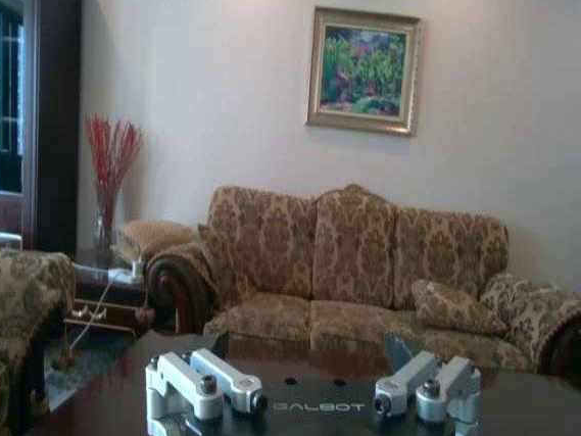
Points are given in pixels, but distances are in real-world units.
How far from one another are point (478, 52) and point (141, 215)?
2.74 meters

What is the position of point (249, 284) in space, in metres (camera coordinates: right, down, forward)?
(-0.261, 0.310, 2.066)

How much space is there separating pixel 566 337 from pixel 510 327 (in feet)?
0.81

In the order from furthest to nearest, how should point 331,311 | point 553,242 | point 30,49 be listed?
point 553,242, point 30,49, point 331,311

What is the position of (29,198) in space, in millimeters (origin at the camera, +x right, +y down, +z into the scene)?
(-1764, -98, 2209)

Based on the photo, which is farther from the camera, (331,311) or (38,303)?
(331,311)

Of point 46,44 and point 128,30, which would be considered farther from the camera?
point 128,30

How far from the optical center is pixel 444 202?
2494 millimetres

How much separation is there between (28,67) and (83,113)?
469mm

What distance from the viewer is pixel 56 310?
1.18m

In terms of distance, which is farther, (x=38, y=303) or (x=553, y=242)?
(x=553, y=242)

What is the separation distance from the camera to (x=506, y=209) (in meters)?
2.48

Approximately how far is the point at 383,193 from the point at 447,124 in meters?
0.62

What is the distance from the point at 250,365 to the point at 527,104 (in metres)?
2.55

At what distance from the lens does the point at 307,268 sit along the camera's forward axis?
221.6 centimetres

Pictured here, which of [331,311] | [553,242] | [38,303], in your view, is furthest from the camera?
[553,242]

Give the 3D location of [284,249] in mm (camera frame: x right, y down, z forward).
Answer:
(-47, 158, 2223)

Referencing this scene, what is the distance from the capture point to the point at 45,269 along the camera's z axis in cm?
119.5

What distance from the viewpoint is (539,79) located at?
245.8 cm

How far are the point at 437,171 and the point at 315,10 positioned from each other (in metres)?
1.29

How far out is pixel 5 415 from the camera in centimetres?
101.6

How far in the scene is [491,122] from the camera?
2.48 m

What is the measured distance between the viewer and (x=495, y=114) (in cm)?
247.6
